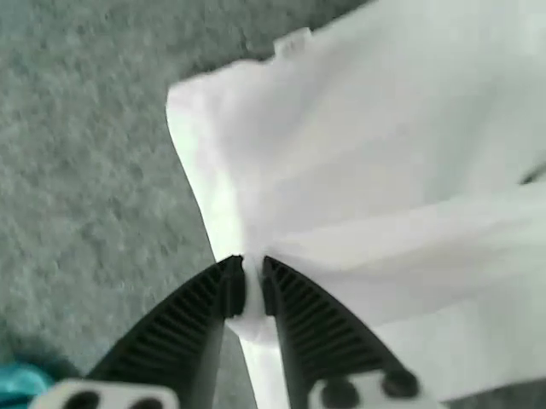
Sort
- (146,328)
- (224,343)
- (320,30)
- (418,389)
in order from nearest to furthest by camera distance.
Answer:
(418,389) → (146,328) → (320,30) → (224,343)

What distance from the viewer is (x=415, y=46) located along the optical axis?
0.153 m

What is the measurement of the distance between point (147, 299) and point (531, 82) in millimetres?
188

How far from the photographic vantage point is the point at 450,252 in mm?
159

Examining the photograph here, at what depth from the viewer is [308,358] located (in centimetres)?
8.8

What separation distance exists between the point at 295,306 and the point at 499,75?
4.80 inches

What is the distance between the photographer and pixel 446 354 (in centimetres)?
16.4

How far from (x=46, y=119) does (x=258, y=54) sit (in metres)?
0.102

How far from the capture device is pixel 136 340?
8.9 cm

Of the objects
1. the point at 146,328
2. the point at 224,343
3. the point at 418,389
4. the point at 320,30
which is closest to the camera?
the point at 418,389

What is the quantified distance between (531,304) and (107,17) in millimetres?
216

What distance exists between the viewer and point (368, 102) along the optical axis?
0.516 ft

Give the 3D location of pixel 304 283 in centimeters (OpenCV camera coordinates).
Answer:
(1.0, 2.3, 11.7)

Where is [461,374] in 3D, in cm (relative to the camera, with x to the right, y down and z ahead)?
(8.1, 7.2, 16.4)

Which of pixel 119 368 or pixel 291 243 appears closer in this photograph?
pixel 119 368

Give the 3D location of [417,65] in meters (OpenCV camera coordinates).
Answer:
(0.058, -0.056, 0.153)

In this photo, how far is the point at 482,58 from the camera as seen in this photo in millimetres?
150

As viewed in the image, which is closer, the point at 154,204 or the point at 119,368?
the point at 119,368

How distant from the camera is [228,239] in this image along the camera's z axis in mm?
168

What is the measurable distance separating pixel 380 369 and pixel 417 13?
0.137 metres

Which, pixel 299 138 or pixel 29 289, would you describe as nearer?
pixel 299 138

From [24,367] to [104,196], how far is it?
0.300 feet

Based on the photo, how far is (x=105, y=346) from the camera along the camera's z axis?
190mm
